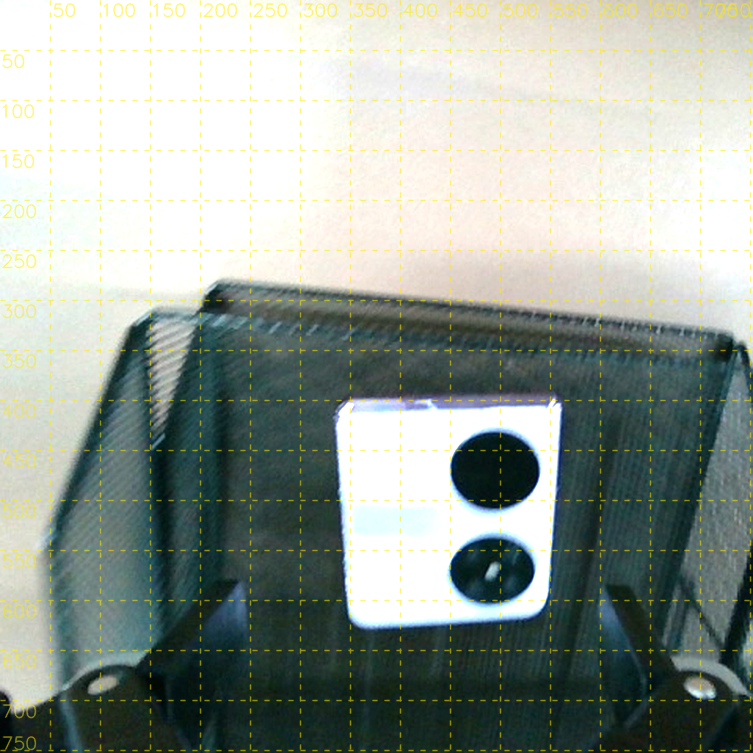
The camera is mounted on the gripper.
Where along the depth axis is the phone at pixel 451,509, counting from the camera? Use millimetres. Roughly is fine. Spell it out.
Two hundred eight millimetres
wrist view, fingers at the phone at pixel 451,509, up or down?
Up
